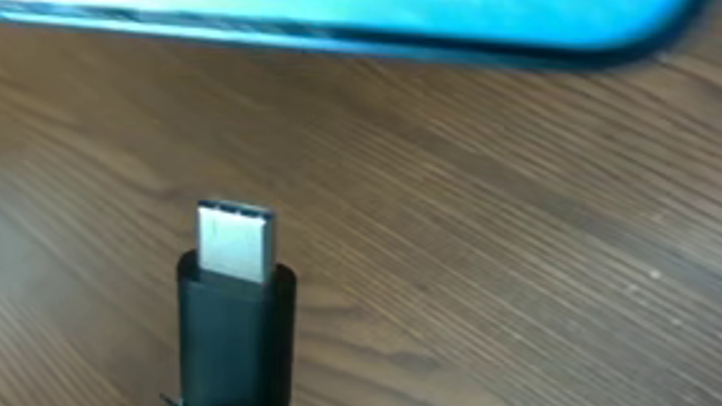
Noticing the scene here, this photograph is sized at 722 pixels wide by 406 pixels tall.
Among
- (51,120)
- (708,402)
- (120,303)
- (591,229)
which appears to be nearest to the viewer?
(708,402)

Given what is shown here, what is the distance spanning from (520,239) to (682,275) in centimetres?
6.5

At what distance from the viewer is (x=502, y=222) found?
378 millimetres

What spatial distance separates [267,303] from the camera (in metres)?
0.082

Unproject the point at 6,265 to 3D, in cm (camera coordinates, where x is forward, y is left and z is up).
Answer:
(52.1, 23.5, -4.1)

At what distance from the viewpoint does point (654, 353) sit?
1.131ft

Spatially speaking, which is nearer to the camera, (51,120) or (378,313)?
(378,313)

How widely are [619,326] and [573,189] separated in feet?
0.194

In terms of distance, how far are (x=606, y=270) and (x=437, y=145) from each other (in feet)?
0.308

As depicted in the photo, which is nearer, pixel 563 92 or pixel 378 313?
pixel 563 92

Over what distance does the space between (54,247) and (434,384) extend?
0.261 meters

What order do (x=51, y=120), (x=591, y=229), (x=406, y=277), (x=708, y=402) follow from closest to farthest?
(x=708, y=402) → (x=591, y=229) → (x=406, y=277) → (x=51, y=120)

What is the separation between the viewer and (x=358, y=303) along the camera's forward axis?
405 mm

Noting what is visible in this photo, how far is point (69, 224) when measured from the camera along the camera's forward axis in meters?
0.499

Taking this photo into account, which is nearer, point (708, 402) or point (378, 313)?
point (708, 402)

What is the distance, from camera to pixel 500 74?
38.6 cm

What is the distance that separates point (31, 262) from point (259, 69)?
203 mm

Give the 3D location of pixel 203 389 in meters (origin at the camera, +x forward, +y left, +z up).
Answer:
(0.085, 0.017, -0.019)

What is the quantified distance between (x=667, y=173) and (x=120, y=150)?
11.94 inches

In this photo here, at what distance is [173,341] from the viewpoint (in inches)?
17.82

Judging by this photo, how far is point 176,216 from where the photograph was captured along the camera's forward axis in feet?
1.516

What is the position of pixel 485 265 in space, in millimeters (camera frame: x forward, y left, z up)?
(380, -54, -27)

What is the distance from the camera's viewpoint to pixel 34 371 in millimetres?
499
